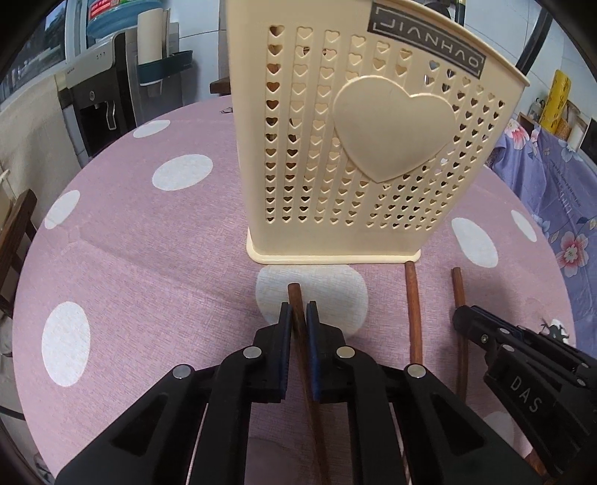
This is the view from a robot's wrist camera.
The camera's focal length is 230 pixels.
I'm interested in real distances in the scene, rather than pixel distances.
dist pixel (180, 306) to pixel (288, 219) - 0.08 m.
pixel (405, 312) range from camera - 0.13 m.
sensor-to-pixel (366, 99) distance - 0.07 m.
